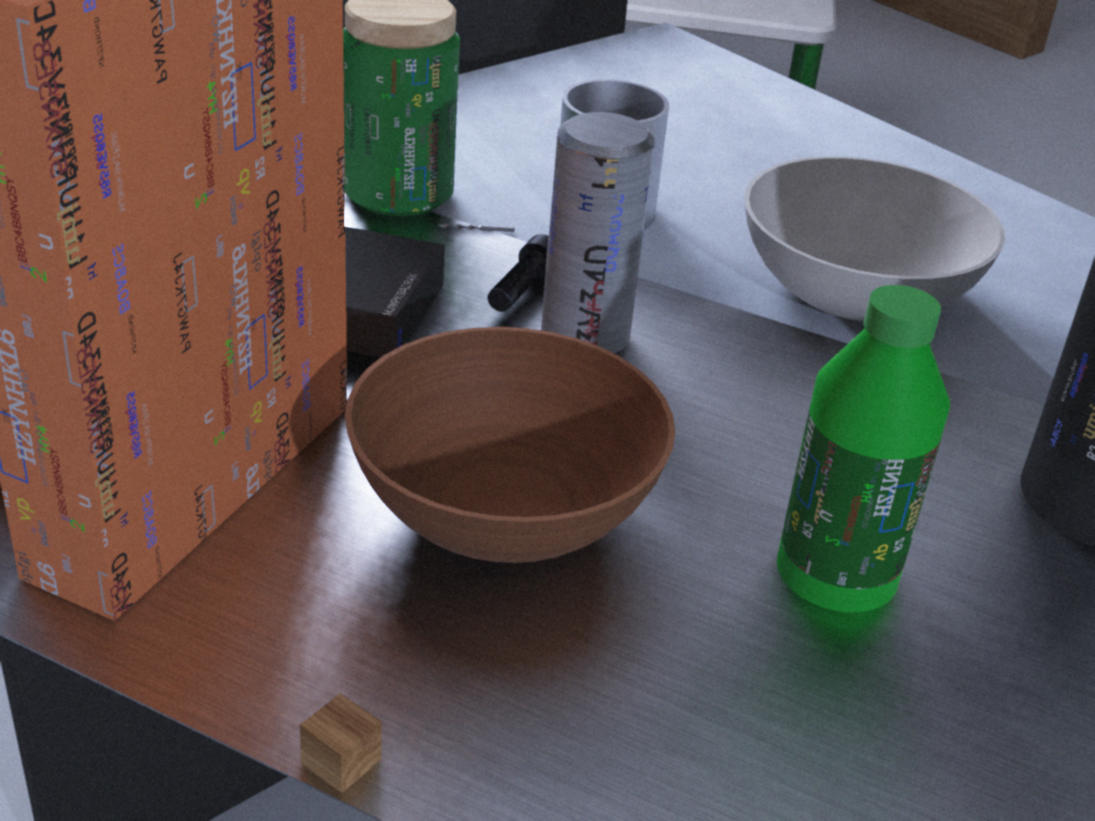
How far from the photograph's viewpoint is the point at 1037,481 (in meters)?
0.737

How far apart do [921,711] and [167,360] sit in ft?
1.174

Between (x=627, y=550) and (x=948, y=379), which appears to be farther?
(x=948, y=379)

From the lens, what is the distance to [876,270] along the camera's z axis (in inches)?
36.80

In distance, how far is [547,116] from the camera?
1.106 meters

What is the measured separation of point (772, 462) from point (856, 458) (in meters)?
0.141

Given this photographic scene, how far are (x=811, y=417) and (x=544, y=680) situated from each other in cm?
16.6

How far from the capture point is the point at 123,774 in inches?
55.11

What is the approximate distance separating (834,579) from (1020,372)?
0.266 metres

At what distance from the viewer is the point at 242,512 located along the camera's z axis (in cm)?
69.6

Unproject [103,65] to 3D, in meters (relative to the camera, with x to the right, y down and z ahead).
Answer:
(-0.159, -0.124, 0.510)

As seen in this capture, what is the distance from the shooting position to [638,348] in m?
0.842

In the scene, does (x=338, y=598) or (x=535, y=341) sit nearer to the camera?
(x=338, y=598)

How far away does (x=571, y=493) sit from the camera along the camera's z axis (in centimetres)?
71.8

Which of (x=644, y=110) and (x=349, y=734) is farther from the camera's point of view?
(x=644, y=110)

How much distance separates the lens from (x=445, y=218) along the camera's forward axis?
0.956 metres

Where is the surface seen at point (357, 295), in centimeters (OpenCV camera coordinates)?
(-10.8, -6.6, 81.1)
